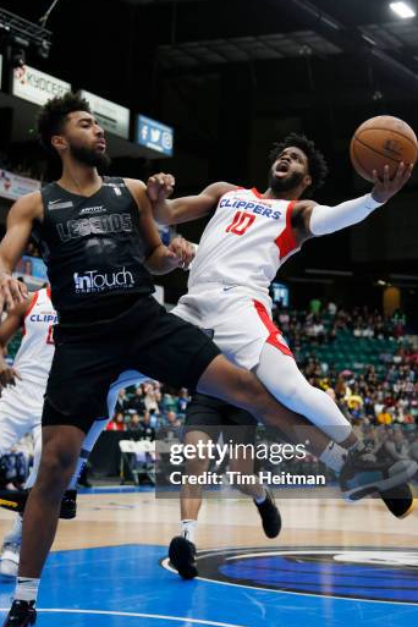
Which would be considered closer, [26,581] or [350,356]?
[26,581]

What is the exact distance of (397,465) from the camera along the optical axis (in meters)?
4.13

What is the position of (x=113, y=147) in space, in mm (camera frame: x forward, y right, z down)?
(26594, -2726, -4722)

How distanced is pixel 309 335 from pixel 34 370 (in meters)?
22.8

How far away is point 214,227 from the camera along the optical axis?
5.24 metres

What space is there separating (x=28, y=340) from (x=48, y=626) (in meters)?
2.49

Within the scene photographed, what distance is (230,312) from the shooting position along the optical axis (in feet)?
15.6

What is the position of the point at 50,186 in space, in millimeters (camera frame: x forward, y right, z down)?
(4148, -702, -564)

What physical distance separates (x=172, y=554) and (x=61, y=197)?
2559 mm

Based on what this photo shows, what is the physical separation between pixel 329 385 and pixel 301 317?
6.22m

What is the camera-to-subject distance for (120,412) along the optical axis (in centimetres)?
1750

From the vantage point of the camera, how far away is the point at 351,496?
4196 millimetres

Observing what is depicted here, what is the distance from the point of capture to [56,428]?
149 inches

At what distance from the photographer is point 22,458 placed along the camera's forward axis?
543 inches

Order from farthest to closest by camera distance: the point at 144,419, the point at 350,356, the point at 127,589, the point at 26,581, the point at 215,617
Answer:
the point at 350,356, the point at 144,419, the point at 127,589, the point at 215,617, the point at 26,581

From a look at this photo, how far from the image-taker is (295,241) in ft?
16.8

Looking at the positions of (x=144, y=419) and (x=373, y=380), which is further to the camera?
(x=373, y=380)

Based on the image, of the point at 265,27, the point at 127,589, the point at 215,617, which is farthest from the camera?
the point at 265,27

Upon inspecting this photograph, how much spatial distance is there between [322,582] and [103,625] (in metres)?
1.85

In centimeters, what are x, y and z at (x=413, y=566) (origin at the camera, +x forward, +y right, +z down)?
(650, 144, 178)

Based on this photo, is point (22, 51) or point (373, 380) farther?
point (373, 380)

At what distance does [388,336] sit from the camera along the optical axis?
30249 mm

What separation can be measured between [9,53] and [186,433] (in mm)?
17717
